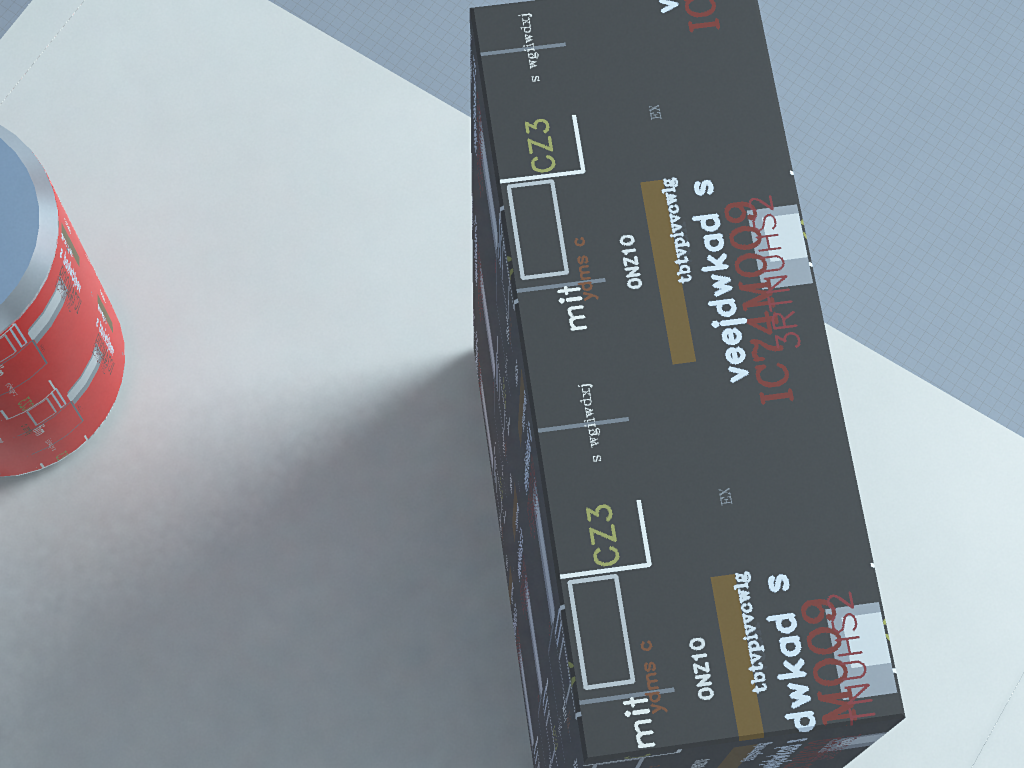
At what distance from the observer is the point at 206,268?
622 millimetres

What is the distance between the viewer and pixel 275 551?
0.59 meters

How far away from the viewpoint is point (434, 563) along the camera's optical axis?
591 millimetres

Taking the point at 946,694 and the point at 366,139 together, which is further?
the point at 366,139

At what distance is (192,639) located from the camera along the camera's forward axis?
1.912ft

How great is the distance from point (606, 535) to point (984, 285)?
5.190 feet

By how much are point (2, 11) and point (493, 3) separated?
0.50 m

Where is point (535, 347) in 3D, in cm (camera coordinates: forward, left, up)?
(38.9, -0.5, 0.7)

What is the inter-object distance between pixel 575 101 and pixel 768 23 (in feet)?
5.33

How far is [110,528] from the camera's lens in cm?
59.3

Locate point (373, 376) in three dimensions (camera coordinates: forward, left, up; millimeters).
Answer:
(611, 43, 2)

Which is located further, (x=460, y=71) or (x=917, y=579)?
(x=460, y=71)

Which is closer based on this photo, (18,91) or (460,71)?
(18,91)

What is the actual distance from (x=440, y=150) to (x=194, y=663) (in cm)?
18.4

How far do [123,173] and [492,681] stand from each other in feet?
0.67

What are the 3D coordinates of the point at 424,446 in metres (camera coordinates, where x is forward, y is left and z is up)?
(0.603, 0.027, -0.019)

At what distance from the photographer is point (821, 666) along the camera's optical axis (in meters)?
0.37

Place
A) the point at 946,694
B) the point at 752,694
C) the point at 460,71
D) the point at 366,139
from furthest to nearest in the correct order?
the point at 460,71
the point at 366,139
the point at 946,694
the point at 752,694

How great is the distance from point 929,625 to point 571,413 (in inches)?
9.54

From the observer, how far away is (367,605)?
587mm

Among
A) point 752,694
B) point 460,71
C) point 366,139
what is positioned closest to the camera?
point 752,694

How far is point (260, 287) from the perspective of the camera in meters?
0.62

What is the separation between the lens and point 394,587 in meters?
0.59
